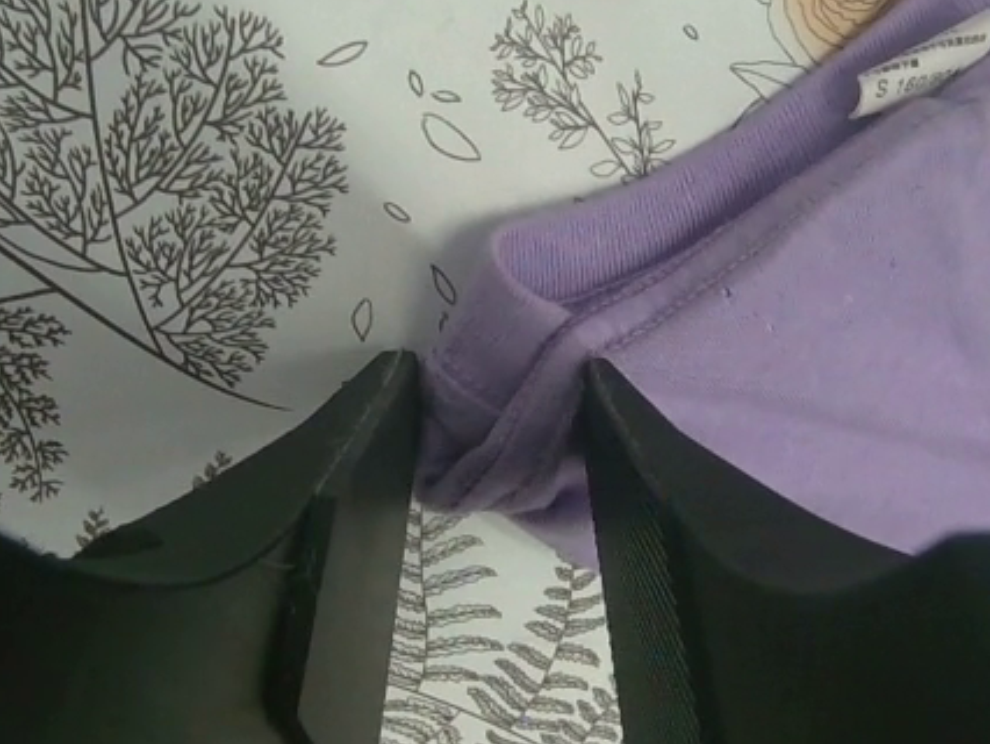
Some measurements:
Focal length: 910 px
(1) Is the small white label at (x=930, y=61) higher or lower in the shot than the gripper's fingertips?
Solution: In the shot, the small white label at (x=930, y=61) appears higher than the gripper's fingertips.
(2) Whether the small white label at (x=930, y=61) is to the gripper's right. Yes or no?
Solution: Yes.
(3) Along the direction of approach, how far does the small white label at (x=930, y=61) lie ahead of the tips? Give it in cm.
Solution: The gripper's remaining advance to be level with the small white label at (x=930, y=61) is 4.4 cm.
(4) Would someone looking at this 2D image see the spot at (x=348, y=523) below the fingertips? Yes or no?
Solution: Yes.
